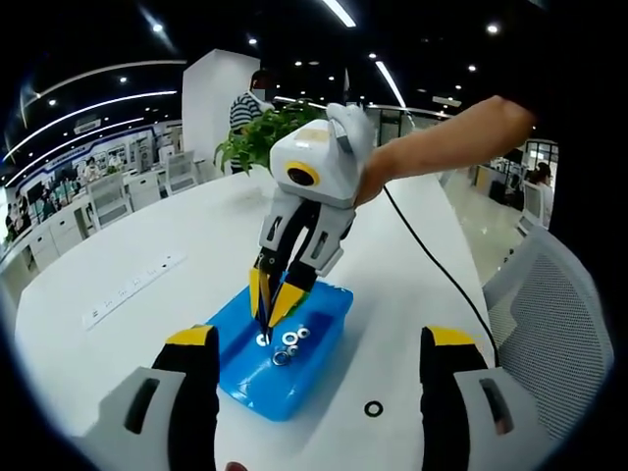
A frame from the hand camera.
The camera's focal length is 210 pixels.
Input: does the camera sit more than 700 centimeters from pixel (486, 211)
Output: nope
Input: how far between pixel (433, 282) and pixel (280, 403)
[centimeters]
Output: 30.5 centimeters
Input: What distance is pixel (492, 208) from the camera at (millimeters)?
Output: 3266 millimeters
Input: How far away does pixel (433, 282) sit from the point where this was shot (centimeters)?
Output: 32.0 centimeters
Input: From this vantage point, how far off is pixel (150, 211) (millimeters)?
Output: 645 millimeters
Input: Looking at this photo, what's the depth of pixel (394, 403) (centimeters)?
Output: 15.0 centimeters
